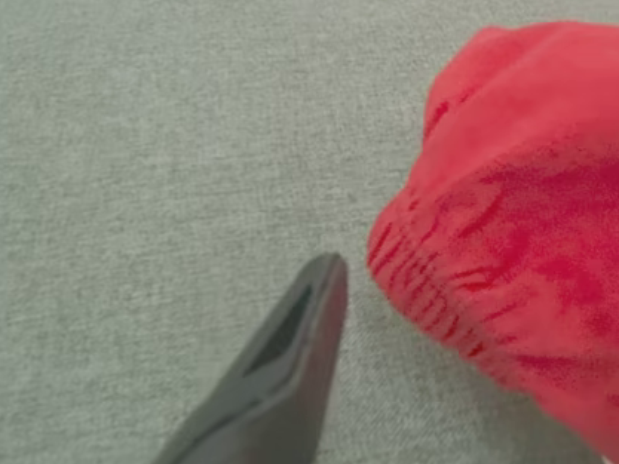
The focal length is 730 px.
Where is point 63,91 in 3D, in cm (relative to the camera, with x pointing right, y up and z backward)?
(-7.1, 4.1, -23.4)

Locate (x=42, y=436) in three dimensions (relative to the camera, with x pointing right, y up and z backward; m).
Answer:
(-0.051, -0.040, -0.152)

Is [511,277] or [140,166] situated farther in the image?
[140,166]

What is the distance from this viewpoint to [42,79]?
0.241 meters

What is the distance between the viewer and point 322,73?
230 mm

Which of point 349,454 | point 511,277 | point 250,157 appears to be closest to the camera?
point 511,277

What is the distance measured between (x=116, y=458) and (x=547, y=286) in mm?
88

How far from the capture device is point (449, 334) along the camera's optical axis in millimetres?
131

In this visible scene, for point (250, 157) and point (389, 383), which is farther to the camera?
point (250, 157)

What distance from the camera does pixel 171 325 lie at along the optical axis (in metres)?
0.167

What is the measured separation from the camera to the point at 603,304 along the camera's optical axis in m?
0.112

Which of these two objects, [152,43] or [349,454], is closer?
[349,454]

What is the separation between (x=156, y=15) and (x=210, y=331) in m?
0.145

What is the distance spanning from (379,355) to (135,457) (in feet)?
0.167

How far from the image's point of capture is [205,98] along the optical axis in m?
0.225

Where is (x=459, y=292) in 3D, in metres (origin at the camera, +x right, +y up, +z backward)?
(0.025, -0.010, -0.121)

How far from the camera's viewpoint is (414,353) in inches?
6.06

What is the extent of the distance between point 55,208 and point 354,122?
8.0 cm

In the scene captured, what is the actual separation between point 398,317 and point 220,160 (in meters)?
0.071

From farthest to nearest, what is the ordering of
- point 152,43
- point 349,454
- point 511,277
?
point 152,43 > point 349,454 > point 511,277

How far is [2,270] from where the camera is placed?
18.4cm

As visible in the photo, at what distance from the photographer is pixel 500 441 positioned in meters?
0.139

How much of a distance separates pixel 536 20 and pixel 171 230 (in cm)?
14.6
